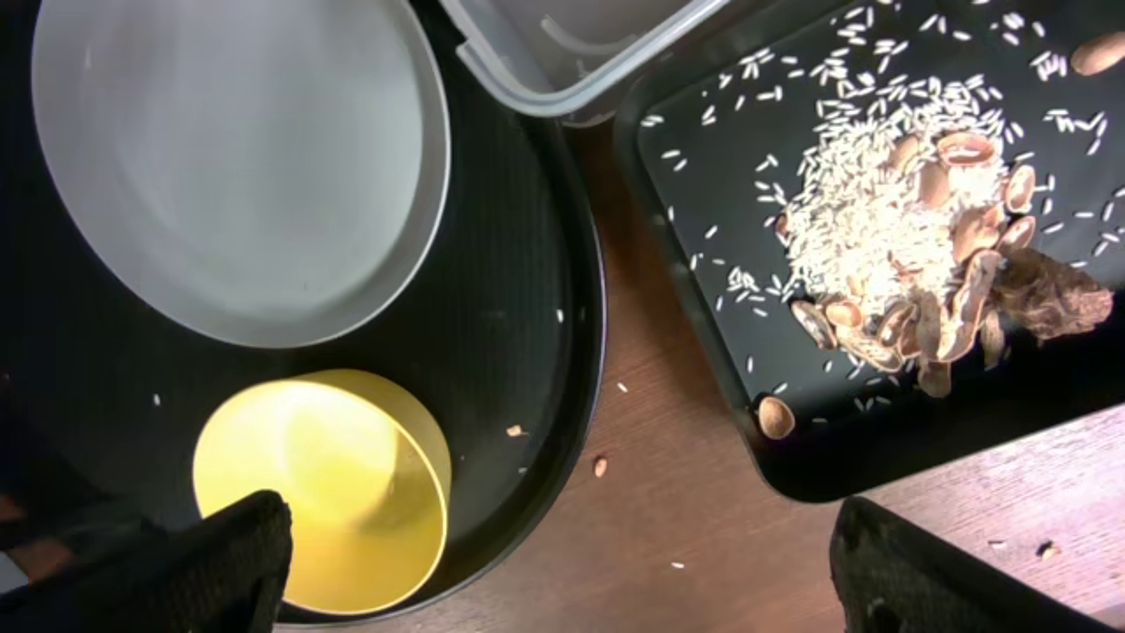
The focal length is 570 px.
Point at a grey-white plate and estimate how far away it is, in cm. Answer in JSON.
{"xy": [243, 116], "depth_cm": 25.9}
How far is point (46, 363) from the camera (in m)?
0.313
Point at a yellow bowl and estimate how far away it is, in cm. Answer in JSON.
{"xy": [326, 436], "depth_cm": 30.0}
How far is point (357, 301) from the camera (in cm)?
27.6
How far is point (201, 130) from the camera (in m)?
0.263
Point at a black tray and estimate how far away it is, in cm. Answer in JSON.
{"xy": [1057, 384], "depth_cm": 23.3}
